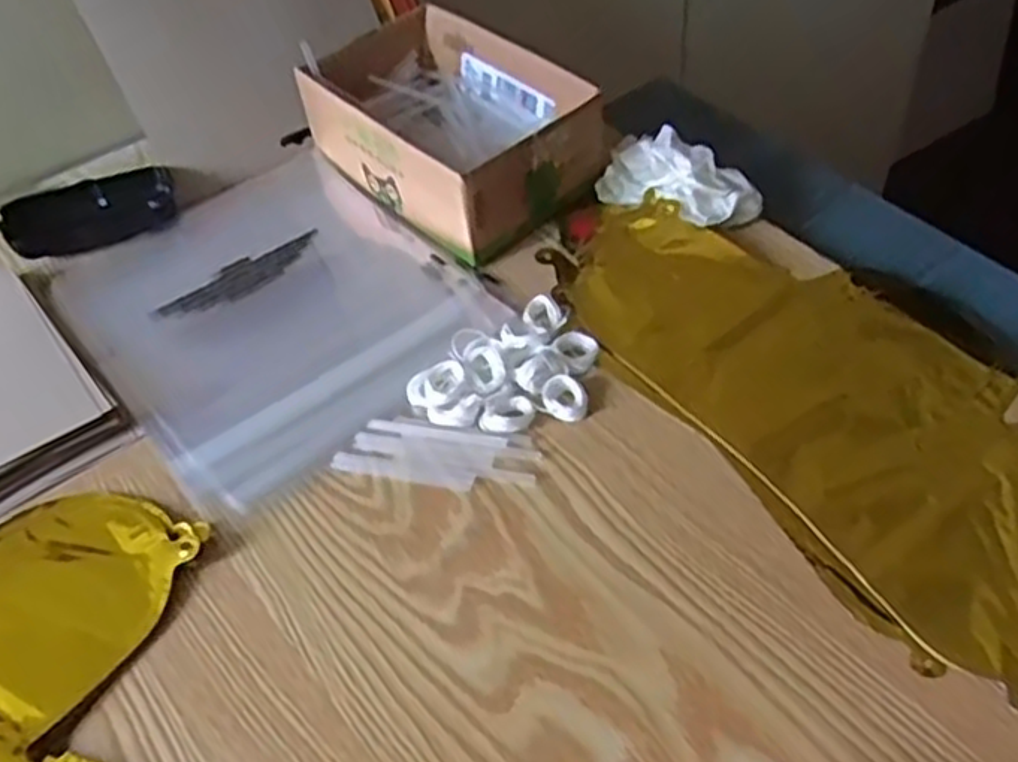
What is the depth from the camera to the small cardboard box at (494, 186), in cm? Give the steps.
Opposite edges: (345, 44), (572, 204)
Real span across the line of sight: about 19.1 cm
Span in the image = sqrt((572 - 345)^2 + (204 - 44)^2) = 278 px
Focal length: about 910 px
Depth = focal length * real span / span in the image = 910 * 19.1 / 278 = 62.5 cm
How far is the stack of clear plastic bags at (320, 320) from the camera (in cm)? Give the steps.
Opposite edges: (192, 499), (480, 283)
Real span across the line of sight: about 22.7 cm
Span in the image = sqrt((480 - 192)^2 + (499 - 283)^2) = 360 px
Depth = focal length * real span / span in the image = 910 * 22.7 / 360 = 57.4 cm
